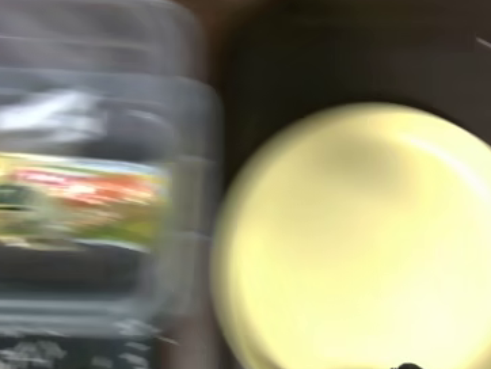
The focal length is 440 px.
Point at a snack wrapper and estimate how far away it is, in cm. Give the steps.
Pixel: (30, 200)
Edges: (24, 247), (35, 154)
Apparent span = sqrt((35 - 24)^2 + (247 - 154)^2) = 94 px
Real span: about 5.1 cm
Distance = focal length * real span / apparent span = 440 * 5.1 / 94 = 23.9 cm
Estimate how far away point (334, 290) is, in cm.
26.1
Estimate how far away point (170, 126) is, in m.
0.26
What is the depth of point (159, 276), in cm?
25.4
